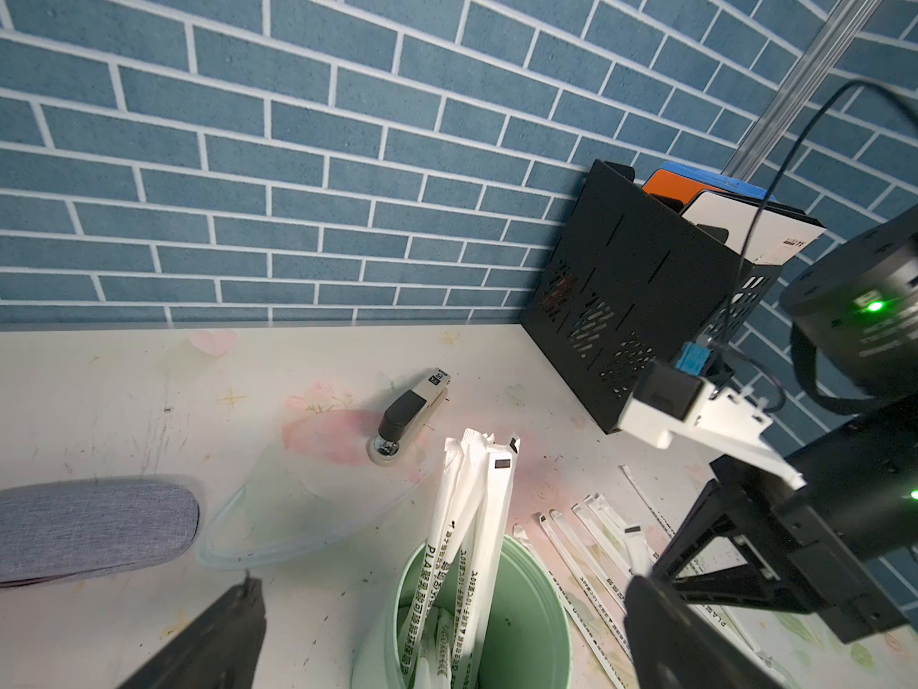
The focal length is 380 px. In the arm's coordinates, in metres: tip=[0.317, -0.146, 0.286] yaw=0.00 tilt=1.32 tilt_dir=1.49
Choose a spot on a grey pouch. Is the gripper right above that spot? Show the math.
Grey pouch: at (74, 529)
Going straight down, the gripper lands: below the picture
Gap right in the picture ≈ -0.210 m
Gap up in the picture ≈ 0.101 m
Picture right, in the arm's axes = (cos(yaw), sin(yaw)) = (cos(0.00), sin(0.00)) = (1.000, 0.000)
Picture up, in the arm's axes = (-sin(yaw), cos(yaw)) = (0.000, 1.000)
Move = gap right × picture right + gap up × picture up = -0.210 × (1.000, 0.000) + 0.101 × (0.000, 1.000) = (-0.210, 0.101) m
Target = tip + move = (0.317, -0.146) + (-0.210, 0.101) = (0.107, -0.045) m
Length of the move = √((-0.210)² + 0.101²) = 0.233 m
Lined up (within 0.02 m)? 0.233 ≥ 0.02, so no
